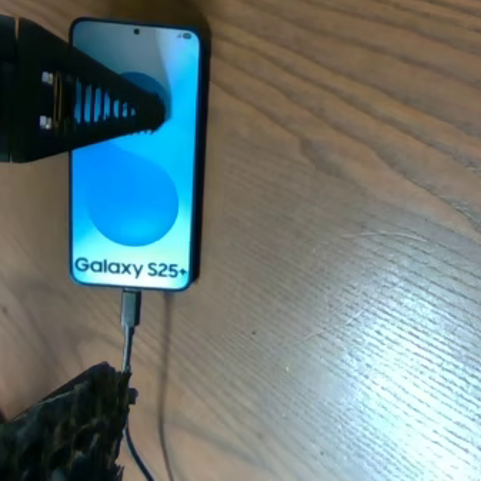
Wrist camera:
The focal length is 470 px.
Measured sideways from the fingers, the position of the phone is 10.3 cm left.
Depth-wise, along the approach, the phone lies in front of the fingers by 18.8 cm.
